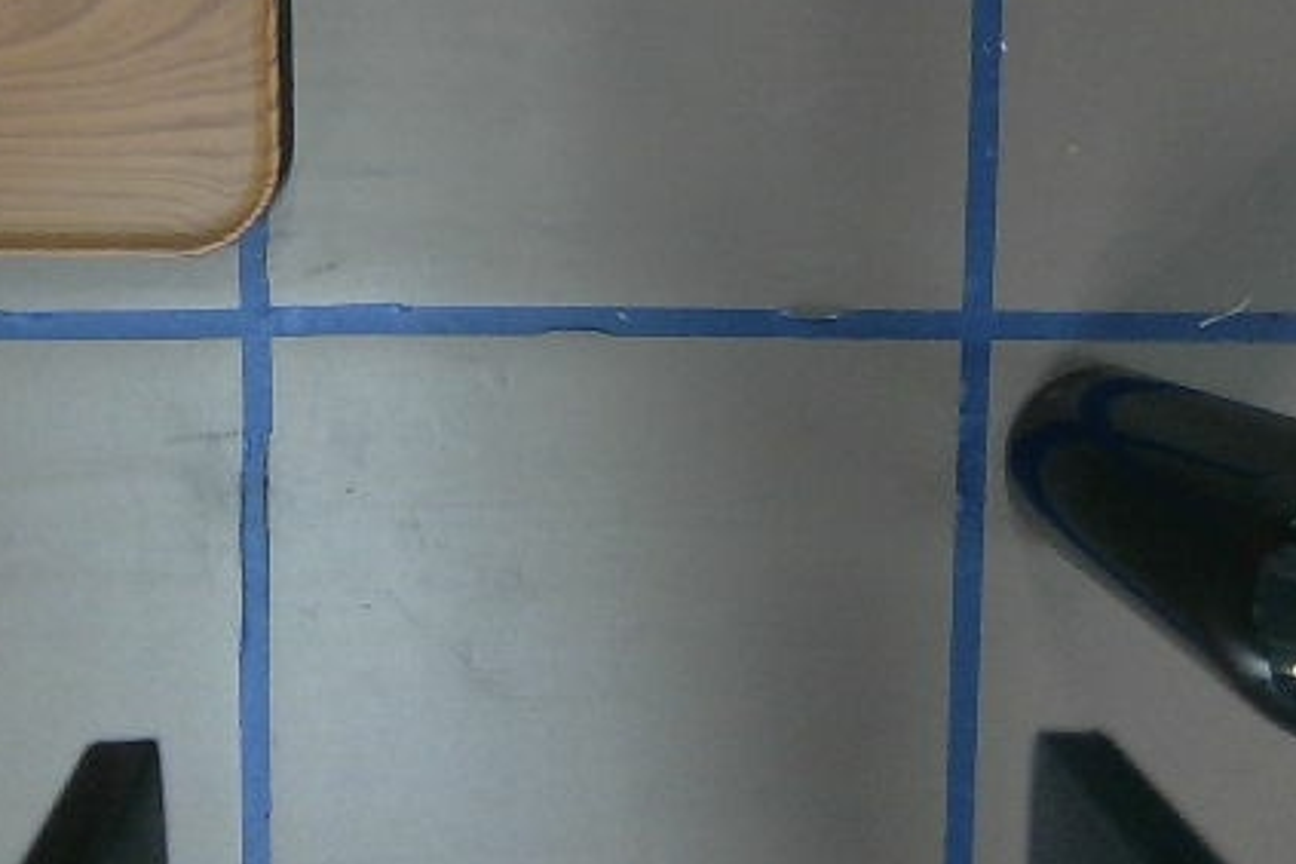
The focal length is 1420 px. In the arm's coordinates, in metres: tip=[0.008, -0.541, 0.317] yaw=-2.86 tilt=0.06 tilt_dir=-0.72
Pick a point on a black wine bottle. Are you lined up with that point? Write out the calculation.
Black wine bottle: pixel (1282, 543)
Where the gripper would land: (543, 374)
Offset right in the picture ≈ 0.166 m
Offset up in the picture ≈ -0.019 m
Picture right, in the arm's axes = (cos(yaw), sin(yaw)) = (cos(-2.86), sin(-2.86)) = (-0.961, -0.278)
Picture up, in the arm's axes = (-sin(yaw), cos(yaw)) = (0.278, -0.961)
Move = offset right * picture right + offset up * picture up = 0.166 * (-0.961, -0.278) + (-0.019) * (0.278, -0.961) = (-0.165, -0.028) m
Target = tip + move = (0.008, -0.541) + (-0.165, -0.028) = (-0.157, -0.569) m
Length of the move = sqrt((-0.165)^2 + (-0.028)^2) = 0.167 m
Lined up (within 0.02 m)? 0.167 >= 0.02, so no
